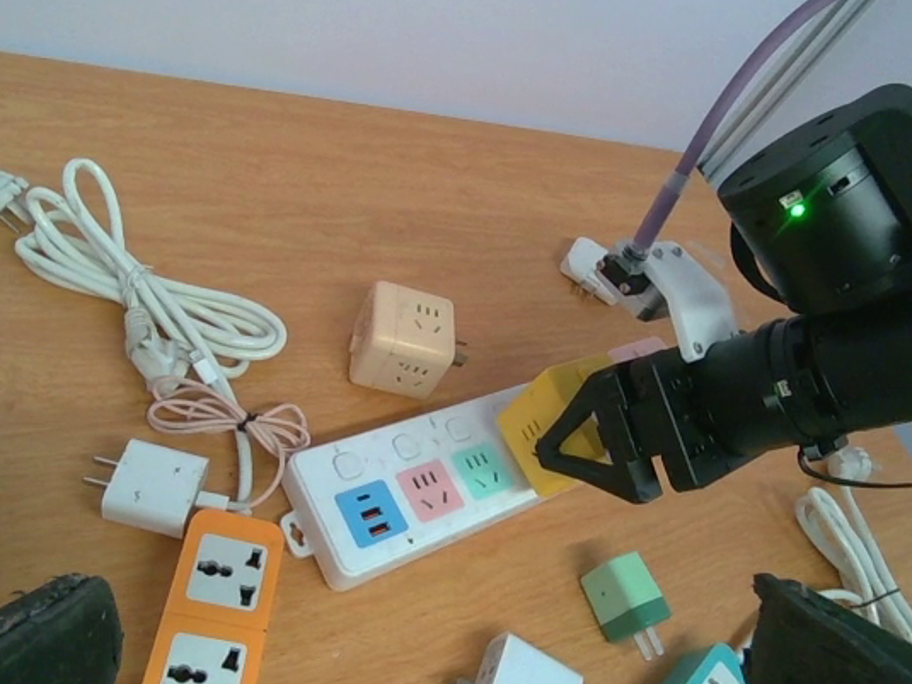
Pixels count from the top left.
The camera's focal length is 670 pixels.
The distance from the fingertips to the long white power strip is 11.5 inches.
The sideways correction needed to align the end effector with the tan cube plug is 0.7 inches left.
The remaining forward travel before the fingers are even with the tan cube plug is 12.6 inches.
